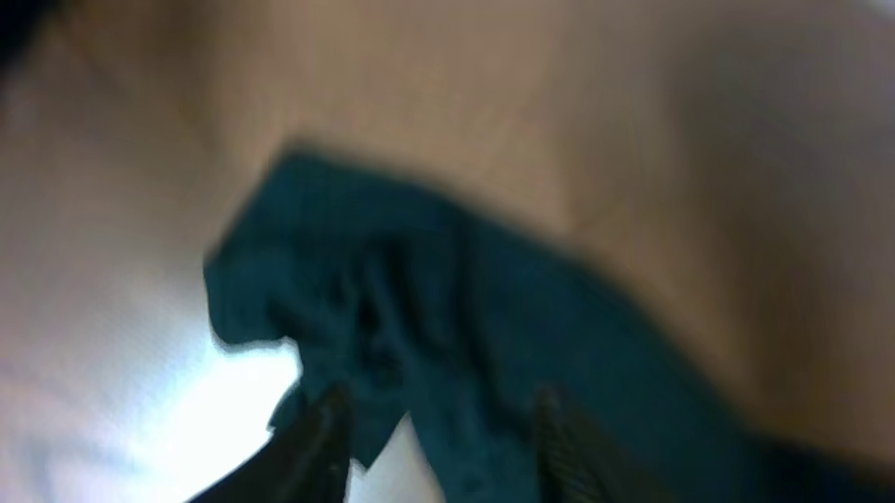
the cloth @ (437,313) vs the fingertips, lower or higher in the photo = higher
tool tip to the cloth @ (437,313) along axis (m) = 0.162
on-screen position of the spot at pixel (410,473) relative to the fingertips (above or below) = below
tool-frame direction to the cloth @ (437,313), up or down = down
